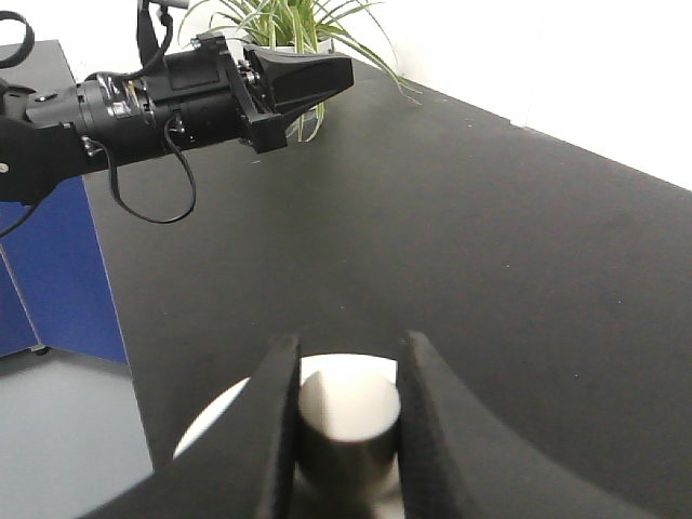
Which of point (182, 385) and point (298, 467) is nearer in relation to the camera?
point (298, 467)

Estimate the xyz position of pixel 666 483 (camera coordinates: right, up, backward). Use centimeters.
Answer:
(21.7, -16.5, -36.9)

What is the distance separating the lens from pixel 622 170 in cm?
80.9

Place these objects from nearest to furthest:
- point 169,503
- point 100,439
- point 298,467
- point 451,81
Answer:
1. point 169,503
2. point 298,467
3. point 451,81
4. point 100,439

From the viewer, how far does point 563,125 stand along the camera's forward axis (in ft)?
3.067

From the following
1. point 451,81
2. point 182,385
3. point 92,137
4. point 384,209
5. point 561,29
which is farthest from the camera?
point 451,81

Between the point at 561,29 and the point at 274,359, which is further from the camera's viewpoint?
the point at 561,29

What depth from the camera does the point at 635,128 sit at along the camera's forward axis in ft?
2.666

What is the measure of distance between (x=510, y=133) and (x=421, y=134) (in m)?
0.160

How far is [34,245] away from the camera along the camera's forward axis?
1.338 meters

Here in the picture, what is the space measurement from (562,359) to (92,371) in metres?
1.419

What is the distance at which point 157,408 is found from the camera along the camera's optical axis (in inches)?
16.92

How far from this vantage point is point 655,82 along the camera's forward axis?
0.762 metres

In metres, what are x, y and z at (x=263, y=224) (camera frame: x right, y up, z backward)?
(-0.108, 0.024, -0.689)

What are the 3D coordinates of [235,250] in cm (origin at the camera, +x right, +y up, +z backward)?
(-13.2, -0.9, -63.3)

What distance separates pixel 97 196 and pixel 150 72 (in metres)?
0.492

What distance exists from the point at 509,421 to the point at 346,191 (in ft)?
1.412

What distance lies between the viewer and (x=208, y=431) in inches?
3.22

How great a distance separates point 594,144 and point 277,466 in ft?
3.062

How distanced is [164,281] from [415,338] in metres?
0.514

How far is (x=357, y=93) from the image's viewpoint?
119.0cm

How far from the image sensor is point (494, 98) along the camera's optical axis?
1063mm

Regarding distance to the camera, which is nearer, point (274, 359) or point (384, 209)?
point (274, 359)
